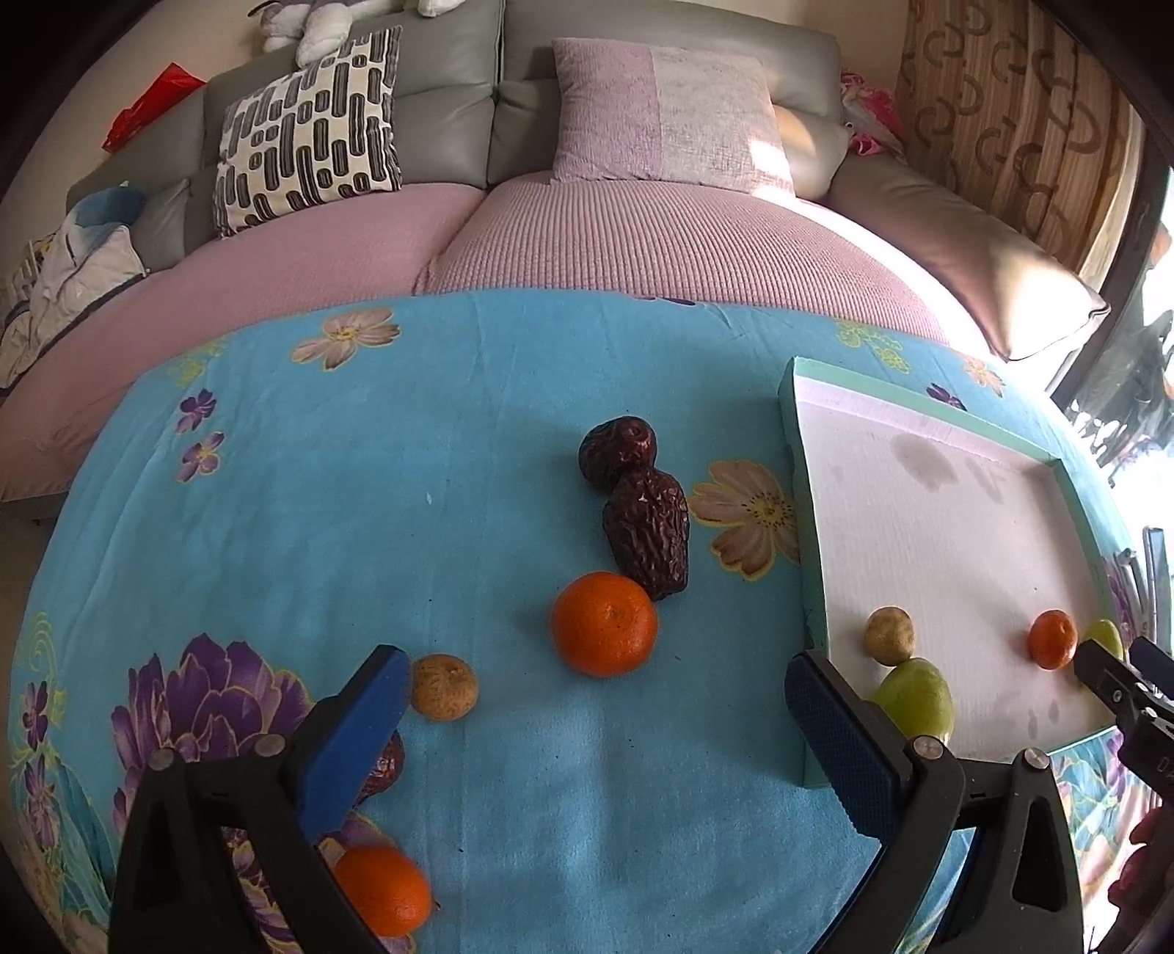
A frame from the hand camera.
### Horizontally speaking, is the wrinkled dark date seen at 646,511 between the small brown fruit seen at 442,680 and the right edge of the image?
yes

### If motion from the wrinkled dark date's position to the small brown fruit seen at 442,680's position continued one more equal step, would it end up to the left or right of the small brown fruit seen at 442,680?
left

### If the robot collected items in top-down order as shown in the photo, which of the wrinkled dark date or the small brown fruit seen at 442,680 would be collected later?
the small brown fruit

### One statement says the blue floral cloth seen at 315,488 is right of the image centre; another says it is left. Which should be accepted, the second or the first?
the second

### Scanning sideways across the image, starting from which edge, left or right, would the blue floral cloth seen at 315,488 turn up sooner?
left

